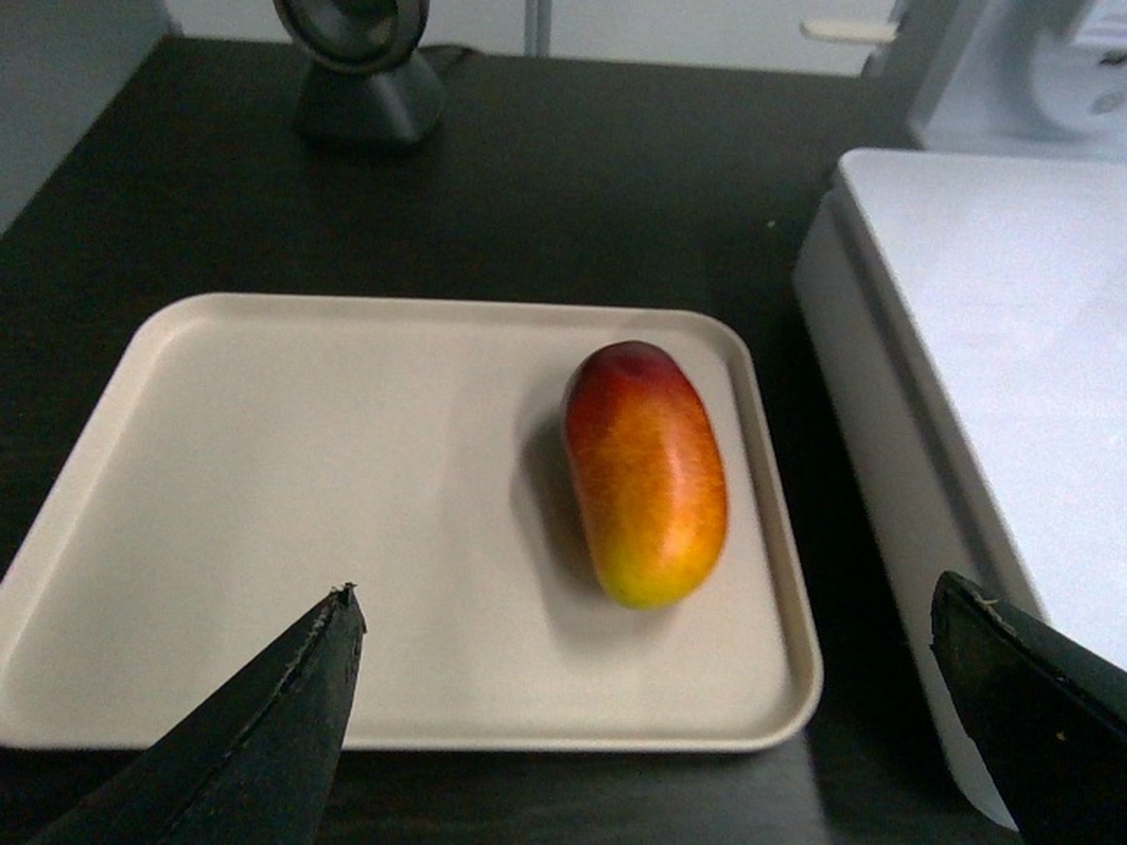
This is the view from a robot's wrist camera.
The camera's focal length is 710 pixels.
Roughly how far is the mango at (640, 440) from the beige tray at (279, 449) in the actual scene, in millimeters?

166

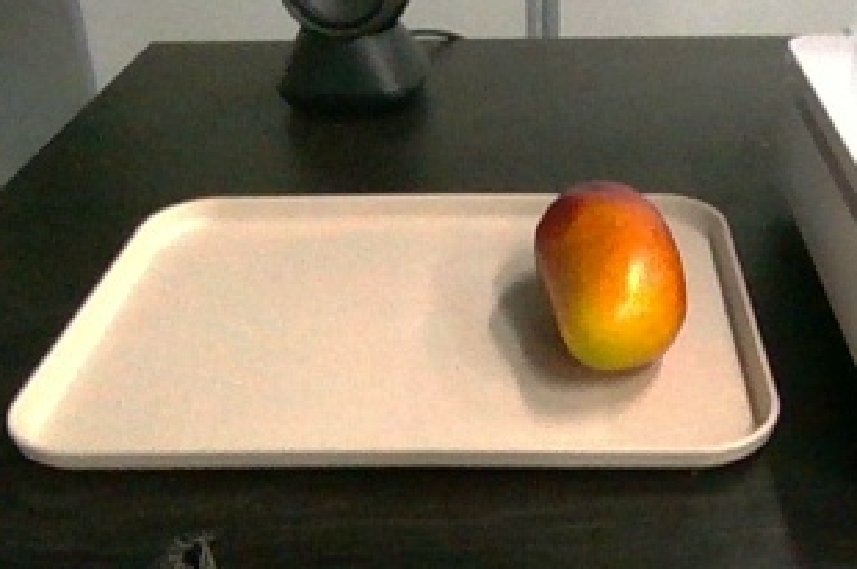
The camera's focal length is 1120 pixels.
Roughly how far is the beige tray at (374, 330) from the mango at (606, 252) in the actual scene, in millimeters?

117

